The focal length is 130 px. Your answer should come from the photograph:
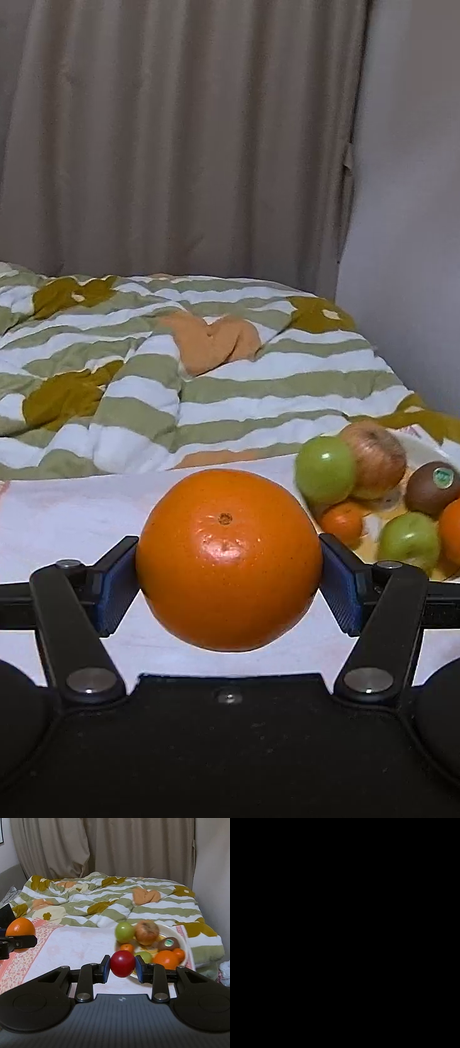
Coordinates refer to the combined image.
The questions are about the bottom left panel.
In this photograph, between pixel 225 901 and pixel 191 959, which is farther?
pixel 225 901

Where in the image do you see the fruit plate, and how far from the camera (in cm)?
[176, 933], 36.0 cm

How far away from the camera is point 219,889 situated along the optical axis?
0.68 meters

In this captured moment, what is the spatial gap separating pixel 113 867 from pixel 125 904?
0.80 metres

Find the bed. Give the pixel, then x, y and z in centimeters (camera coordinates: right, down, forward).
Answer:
[80, 911], at (-23.5, -14.7, 86.4)

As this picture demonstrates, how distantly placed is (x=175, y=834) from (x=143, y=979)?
1448 mm

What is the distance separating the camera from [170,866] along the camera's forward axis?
4.081ft

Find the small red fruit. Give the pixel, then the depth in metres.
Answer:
[123,966], 0.130 metres

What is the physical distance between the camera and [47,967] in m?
0.35

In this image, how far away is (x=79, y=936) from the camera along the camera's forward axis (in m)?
0.44

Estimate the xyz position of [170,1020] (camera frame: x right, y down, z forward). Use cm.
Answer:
(2.1, 3.5, 4.1)

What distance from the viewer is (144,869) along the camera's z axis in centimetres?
130.2

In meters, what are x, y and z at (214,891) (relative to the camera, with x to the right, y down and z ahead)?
(0.744, -0.302, 0.747)

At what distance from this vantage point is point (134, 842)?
43.48 inches

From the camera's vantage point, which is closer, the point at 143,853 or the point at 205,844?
the point at 205,844

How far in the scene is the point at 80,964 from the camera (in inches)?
13.84

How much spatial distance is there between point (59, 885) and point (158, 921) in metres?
0.94

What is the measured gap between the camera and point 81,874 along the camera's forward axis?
135.6cm

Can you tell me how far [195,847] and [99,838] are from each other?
3.217ft

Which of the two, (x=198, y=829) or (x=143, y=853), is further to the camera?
(x=143, y=853)
